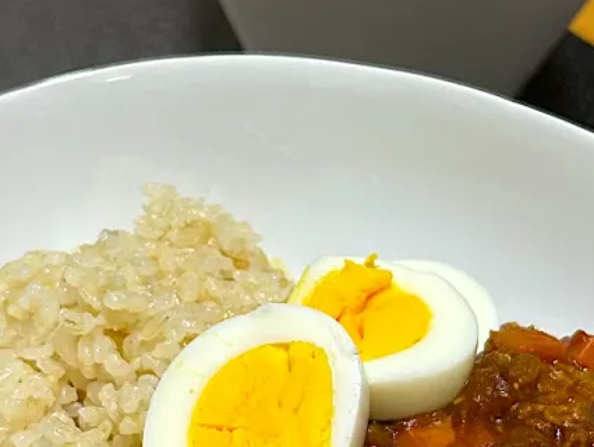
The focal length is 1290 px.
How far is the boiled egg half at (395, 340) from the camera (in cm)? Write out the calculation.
Edges: (288, 301), (491, 302)
Actual size ≈ 4.4 cm
Size in the image = sqrt((491 - 288)^2 + (302 - 301)^2) = 203 px
Depth = focal length * actual size / size in the image = 1290 * 4.4 / 203 = 28.0 cm
